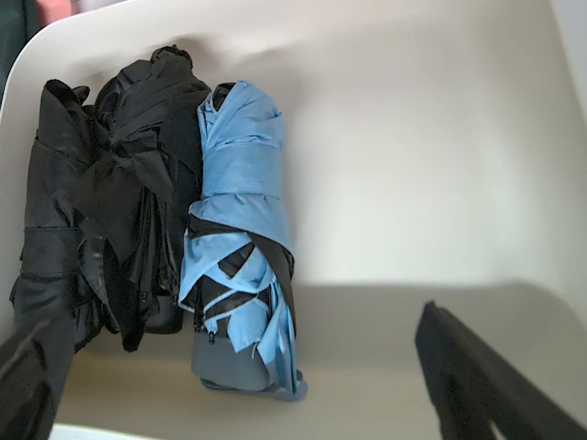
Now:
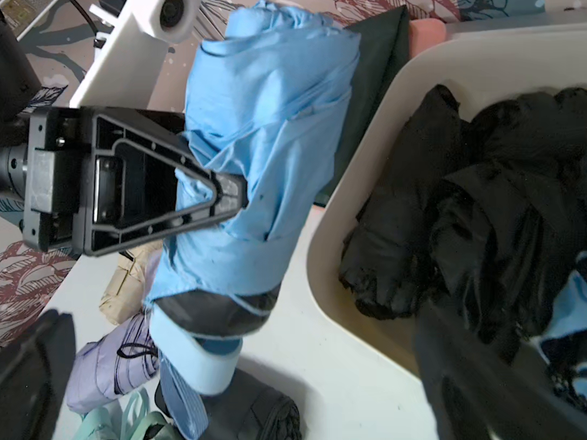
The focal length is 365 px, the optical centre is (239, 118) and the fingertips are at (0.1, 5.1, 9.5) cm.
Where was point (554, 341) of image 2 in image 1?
[188, 296]
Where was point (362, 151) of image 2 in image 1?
out of view
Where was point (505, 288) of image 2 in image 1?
[136, 280]
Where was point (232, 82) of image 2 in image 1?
out of view
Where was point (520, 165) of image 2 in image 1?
[131, 146]
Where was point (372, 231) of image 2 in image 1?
[28, 276]
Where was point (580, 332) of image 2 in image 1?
[197, 282]
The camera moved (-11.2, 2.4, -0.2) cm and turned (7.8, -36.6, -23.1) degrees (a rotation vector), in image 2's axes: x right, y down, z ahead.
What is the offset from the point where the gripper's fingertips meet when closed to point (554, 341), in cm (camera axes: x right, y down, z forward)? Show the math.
Match in image 1: (188, 296)
Lens distortion: small
Corrected for the turn = (188, 296) rotated by (-7.8, 36.6, 23.1) degrees = (343, 386)
Shift in x = 343 − 554 = -211 px
Pixels from centre = 343 − 239 = 104 px
Depth = (focal length × move right − pixels from centre × move ahead) / shift = (365 × (-11.2) − 104 × (-0.2)) / (-211) = (-4088 − (-20.8)) / (-211) = -4067.2 / (-211) = 19.3 cm
Right of the camera ≈ 16.7 cm
Down from the camera ≈ 11.0 cm
From the fingertips = (right, down, depth) − fingertips = (16.7, 11.0, 19.3) − (0.1, 5.1, 9.5) = (16.6, 5.9, 9.8) cm
Is that point where the fingertips would close? no
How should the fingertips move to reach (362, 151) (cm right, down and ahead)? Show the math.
Match in image 1: out of view, so can't triangulate
Estimated depth ≈ 32.4 cm
Right of the camera ≈ 10.8 cm
Down from the camera ≈ 2.7 cm
From the fingertips = (right, down, depth) − fingertips = (10.8, 2.7, 32.4) − (0.1, 5.1, 9.5) = (10.7, -2.4, 22.9) cm
Is that point where the fingertips would close? no
